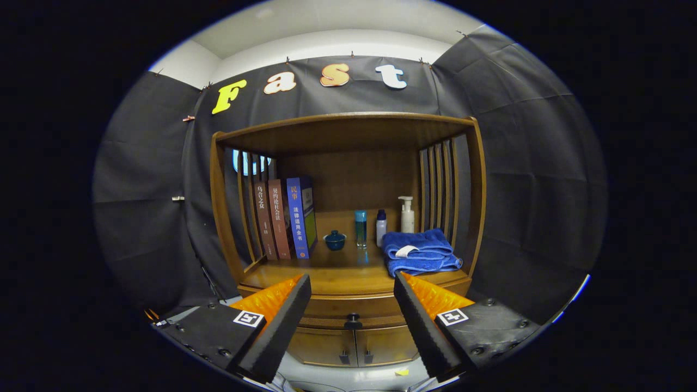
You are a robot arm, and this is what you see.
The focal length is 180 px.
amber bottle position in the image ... not in view
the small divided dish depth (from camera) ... not in the image
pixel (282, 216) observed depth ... 46.8 cm
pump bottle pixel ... (407, 214)
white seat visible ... no
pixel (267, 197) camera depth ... 44.7 cm
